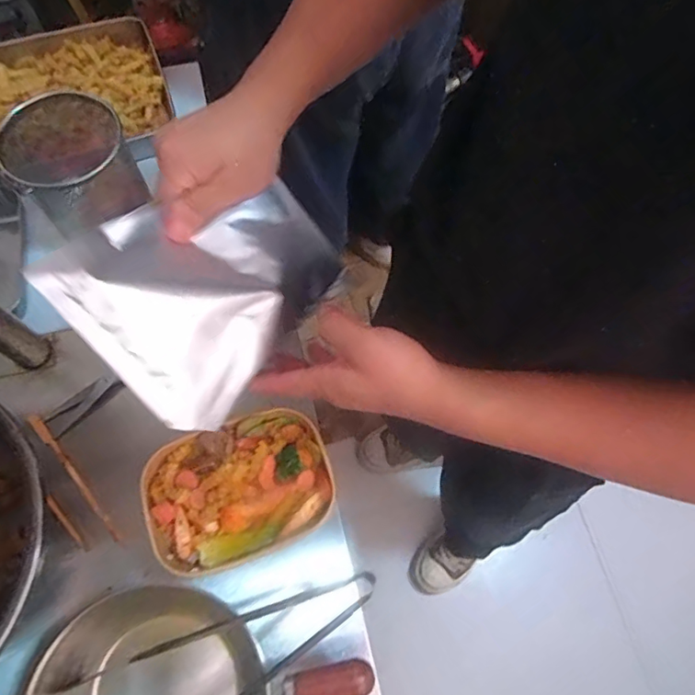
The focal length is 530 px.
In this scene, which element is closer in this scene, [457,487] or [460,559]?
[457,487]

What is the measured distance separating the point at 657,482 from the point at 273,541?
301mm

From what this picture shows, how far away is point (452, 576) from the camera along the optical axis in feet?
3.84

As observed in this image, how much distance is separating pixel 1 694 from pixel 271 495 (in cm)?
31.5

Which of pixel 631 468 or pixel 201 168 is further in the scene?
pixel 201 168

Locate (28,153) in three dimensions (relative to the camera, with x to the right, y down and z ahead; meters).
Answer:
(-0.422, -0.257, 0.695)

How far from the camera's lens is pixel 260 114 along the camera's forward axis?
0.38 meters

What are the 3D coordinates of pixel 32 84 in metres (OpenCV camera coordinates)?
(-0.448, -0.375, 0.748)

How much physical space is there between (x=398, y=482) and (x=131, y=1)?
1208 mm

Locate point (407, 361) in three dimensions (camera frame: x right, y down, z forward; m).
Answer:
(0.040, 0.009, 0.347)

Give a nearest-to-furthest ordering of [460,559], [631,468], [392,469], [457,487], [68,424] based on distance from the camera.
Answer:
[631,468], [68,424], [457,487], [460,559], [392,469]

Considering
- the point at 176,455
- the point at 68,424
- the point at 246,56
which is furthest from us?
the point at 246,56

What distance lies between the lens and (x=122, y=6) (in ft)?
3.55

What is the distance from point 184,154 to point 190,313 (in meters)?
0.11

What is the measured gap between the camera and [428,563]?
1.19 metres

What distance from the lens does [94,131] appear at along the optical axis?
74.2cm

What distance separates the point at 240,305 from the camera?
1.236ft

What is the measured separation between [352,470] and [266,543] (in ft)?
2.77

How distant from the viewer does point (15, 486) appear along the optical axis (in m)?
0.53

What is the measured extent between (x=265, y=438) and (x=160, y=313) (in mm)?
184

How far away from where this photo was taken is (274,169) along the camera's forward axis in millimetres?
401

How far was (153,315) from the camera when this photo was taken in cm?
34.8

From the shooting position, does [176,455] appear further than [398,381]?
Yes
